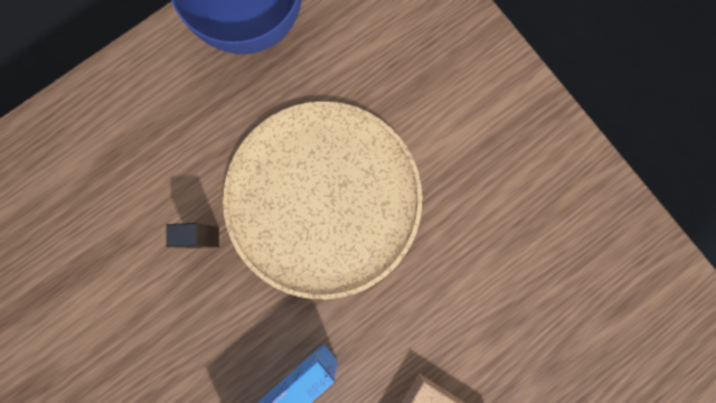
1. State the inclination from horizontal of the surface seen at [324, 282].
Approximately 20 degrees
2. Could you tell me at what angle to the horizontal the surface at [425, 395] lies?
Approximately 1 degree
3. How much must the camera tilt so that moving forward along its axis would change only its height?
Approximately 7 degrees
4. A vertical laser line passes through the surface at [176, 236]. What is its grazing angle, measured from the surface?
Approximately 90 degrees
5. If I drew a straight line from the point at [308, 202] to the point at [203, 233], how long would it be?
Approximately 8 cm
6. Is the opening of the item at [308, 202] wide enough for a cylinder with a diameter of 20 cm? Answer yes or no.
No
